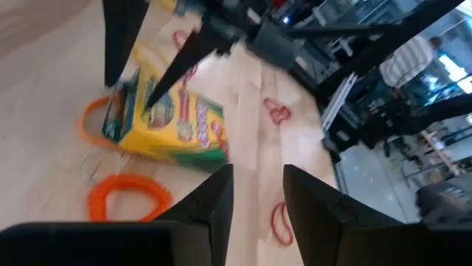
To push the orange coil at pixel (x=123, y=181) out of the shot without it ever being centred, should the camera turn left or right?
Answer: right
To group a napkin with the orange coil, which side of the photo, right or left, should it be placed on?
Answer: left
